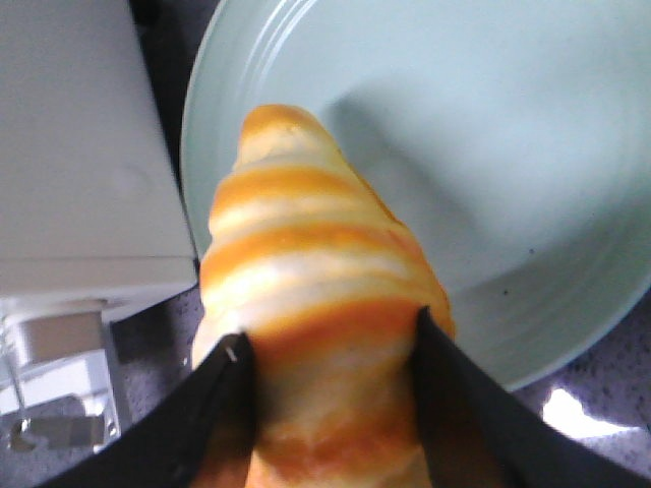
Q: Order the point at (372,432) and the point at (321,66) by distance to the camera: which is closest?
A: point at (372,432)
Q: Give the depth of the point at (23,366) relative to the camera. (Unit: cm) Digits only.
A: 18.7
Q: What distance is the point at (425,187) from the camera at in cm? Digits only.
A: 19.3
